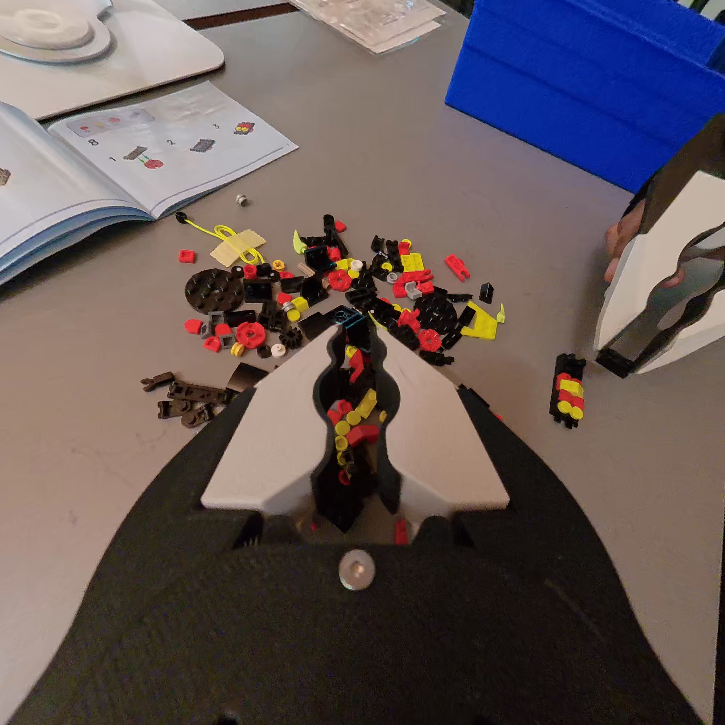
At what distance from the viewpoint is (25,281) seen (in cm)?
16.2

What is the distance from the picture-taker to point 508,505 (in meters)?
0.064

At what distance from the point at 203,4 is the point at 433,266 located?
386mm

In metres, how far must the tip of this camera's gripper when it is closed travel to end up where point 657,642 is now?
0.217

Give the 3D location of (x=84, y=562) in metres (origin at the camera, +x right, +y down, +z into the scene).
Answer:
(-0.111, 0.079, 0.121)

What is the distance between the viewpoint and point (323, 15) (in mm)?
367

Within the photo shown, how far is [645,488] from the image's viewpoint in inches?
7.54

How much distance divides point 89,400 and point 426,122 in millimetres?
379

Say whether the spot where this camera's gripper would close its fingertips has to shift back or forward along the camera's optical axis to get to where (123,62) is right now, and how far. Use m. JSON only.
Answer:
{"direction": "forward", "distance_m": 0.095}

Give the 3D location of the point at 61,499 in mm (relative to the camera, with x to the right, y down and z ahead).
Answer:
(-126, 58, 128)

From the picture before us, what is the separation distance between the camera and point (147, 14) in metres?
0.282

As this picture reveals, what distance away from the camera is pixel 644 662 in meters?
0.044

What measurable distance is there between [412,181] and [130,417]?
277 mm

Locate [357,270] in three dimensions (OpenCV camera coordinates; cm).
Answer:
(-0.4, -6.3, 20.9)

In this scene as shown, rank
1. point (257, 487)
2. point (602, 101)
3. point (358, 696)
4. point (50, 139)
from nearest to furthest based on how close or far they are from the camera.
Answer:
point (358, 696) < point (257, 487) < point (50, 139) < point (602, 101)

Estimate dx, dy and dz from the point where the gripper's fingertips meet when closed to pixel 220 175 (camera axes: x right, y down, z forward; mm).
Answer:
(-104, -123, 71)

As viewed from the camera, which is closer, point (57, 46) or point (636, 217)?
point (636, 217)

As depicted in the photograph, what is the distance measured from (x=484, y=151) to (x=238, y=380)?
1.131 ft

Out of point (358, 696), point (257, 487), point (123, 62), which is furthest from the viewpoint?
point (123, 62)

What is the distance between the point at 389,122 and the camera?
0.306 m

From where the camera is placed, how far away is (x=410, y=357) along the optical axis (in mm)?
112

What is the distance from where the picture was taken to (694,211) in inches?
6.18

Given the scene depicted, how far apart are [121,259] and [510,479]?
0.739ft

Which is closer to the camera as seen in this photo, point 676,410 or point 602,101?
point 676,410

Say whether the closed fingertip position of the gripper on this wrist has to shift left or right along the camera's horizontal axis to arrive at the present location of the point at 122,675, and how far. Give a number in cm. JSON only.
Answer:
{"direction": "left", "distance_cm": 3.1}

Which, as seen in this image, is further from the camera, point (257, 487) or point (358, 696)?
point (257, 487)

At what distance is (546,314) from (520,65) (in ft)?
0.840
